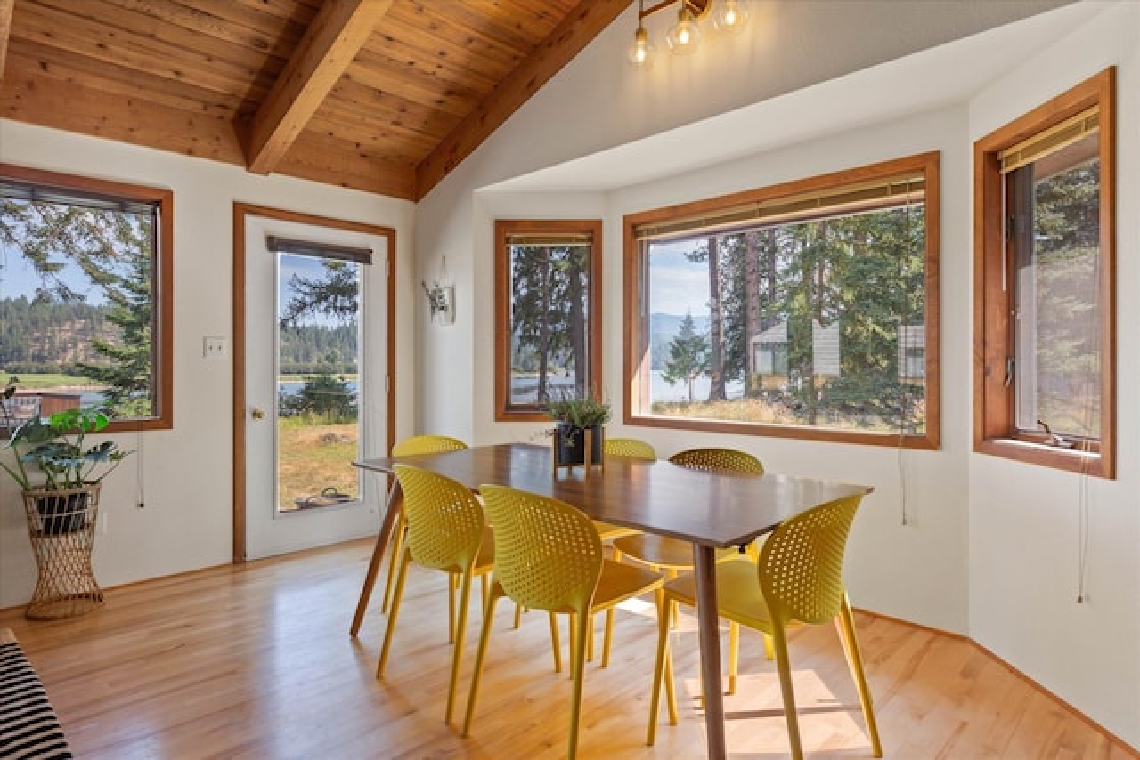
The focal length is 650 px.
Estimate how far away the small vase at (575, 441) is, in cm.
248.0
